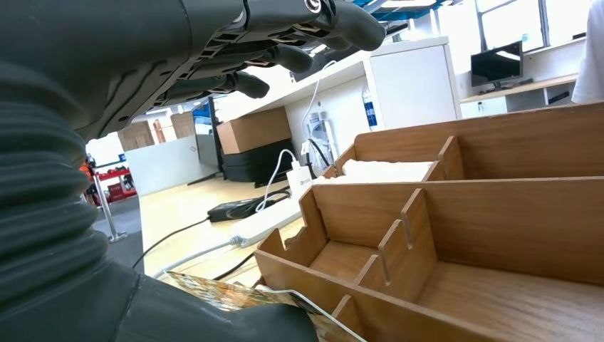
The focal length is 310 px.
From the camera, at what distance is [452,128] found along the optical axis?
177mm

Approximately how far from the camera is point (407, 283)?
0.14 metres
